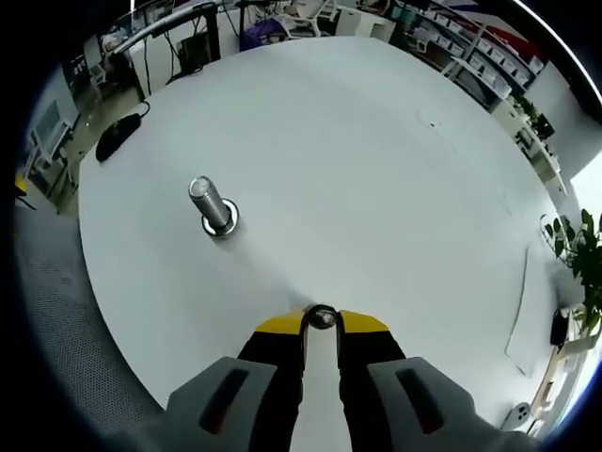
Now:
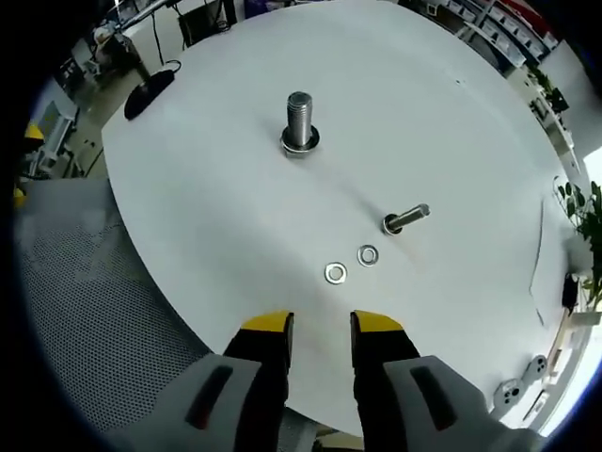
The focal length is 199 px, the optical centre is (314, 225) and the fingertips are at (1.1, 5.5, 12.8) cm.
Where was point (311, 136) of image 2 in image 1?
[228, 218]
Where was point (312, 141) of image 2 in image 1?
[230, 223]
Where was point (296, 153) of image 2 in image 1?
[216, 236]
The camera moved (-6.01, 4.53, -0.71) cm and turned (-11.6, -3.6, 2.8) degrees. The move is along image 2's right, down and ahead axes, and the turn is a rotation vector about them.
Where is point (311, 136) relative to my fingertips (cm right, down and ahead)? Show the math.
Same point in image 1: (228, 218)
Lens distortion: small
Without the rotation = (228, 218) rotated by (11.6, 3.6, -2.8) degrees = (239, 181)
Parallax in x = 239 - 311 = -72 px
Pixels from centre = 239 - 314 = -75 px
Depth = (focal length × move right - pixels from centre × move ahead) / parallax = (199 × (-6.01) - (-75) × (-0.71)) / (-72) = (-1195.99 - 53.25) / (-72) = -1249.24 / (-72) = 17.4 cm
Right of the camera ≈ -0.2 cm
Down from the camera ≈ -8.4 cm
From the fingertips = (right, down, depth) - fingertips = (-0.2, -8.4, 17.4) - (1.1, 5.5, 12.8) = (-1.3, -13.9, 4.6) cm
Between the fingers? no
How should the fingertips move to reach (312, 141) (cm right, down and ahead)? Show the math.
Same point in image 1: (230, 223)
Lens distortion: too large to triangulate
Depth by eye ≈ 17.2 cm
Right of the camera ≈ -0.1 cm
Down from the camera ≈ -7.7 cm
From the fingertips = (right, down, depth) - fingertips = (-0.1, -7.7, 17.2) - (1.1, 5.5, 12.8) = (-1.2, -13.2, 4.4) cm
Between the fingers? no
